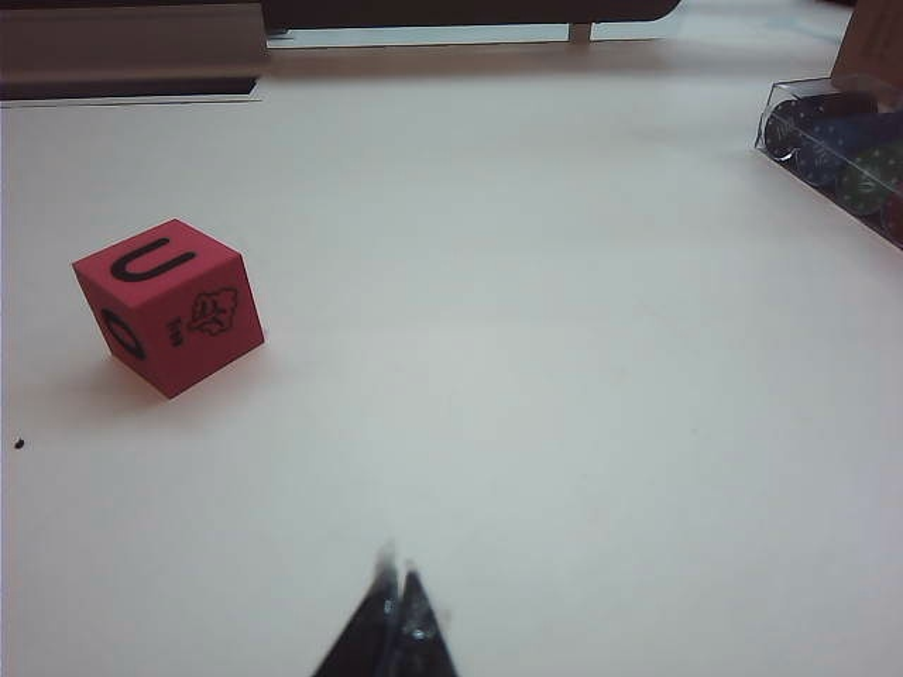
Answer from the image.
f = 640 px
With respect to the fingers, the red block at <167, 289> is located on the left.
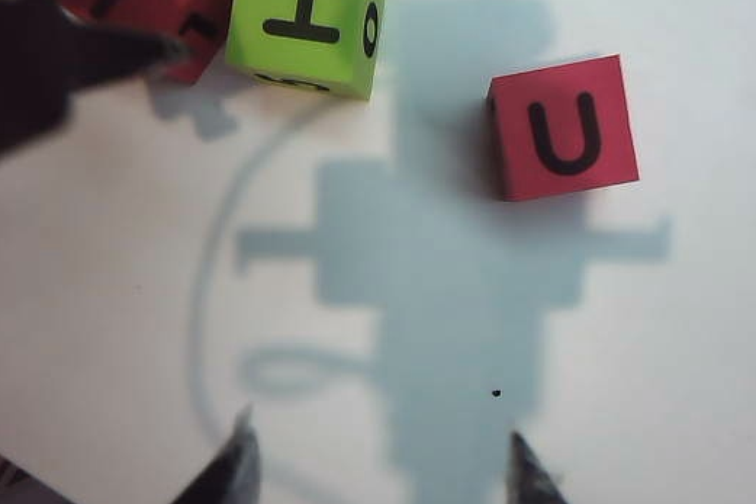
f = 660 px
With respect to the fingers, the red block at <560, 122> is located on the right.
